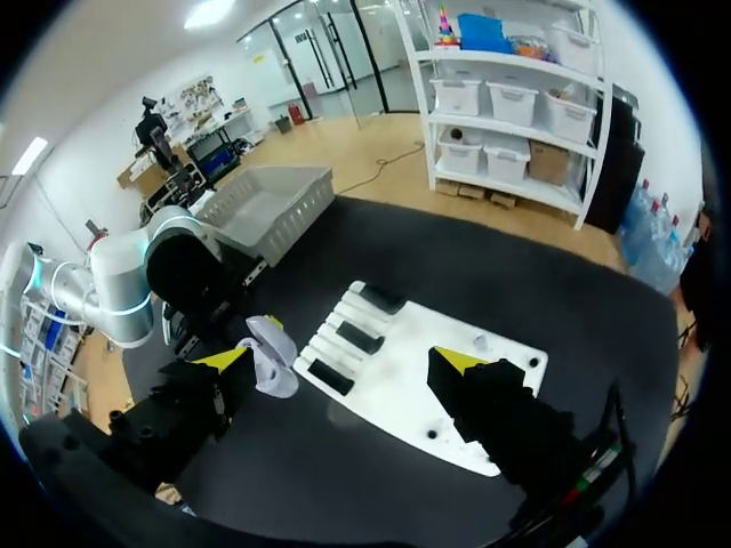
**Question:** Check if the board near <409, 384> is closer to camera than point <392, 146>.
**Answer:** yes

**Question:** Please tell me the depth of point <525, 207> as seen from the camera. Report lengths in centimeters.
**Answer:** 132

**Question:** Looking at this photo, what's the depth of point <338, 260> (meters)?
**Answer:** 0.41

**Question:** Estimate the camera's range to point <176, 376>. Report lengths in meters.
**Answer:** 0.06

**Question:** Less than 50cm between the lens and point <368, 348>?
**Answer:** yes

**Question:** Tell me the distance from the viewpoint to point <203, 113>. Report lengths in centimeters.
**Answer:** 290

